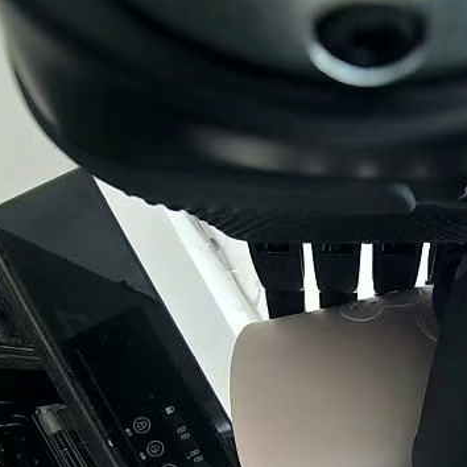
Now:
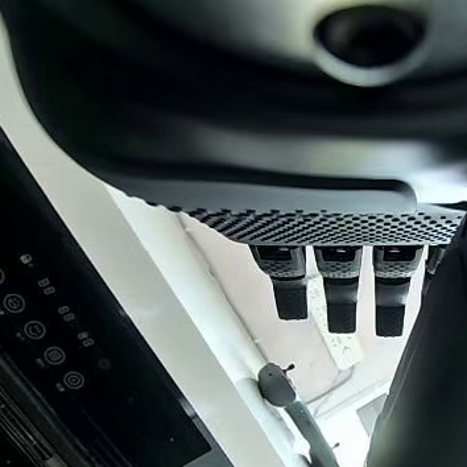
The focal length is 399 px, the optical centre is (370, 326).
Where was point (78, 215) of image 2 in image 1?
[217, 372]
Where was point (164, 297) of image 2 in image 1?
hidden
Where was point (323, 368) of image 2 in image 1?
out of view
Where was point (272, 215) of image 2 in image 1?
on the gripper
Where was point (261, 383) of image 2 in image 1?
out of view
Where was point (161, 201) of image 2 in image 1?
on the gripper
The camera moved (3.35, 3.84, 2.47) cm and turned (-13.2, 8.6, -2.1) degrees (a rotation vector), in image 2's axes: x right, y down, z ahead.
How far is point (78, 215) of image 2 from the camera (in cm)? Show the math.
Same point in image 1: (217, 372)
Lens distortion: small
Without the rotation = (217, 372) rotated by (13.2, -8.6, 2.1) degrees = (143, 272)
Shift in x = 143 - 78 = 65 px
Pixels from centre = 143 - 370 = -227 px
Depth = (focal length × move right - pixels from centre × move ahead) / shift = (399 × 3.35 - (-227) × 2.47) / 65 = (1336.65 - (-560.69)) / 65 = 1897.34 / 65 = 29.2 cm
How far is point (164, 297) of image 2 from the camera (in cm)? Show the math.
Same point in image 1: hidden, so can't triangulate
Depth ≈ 32.5 cm
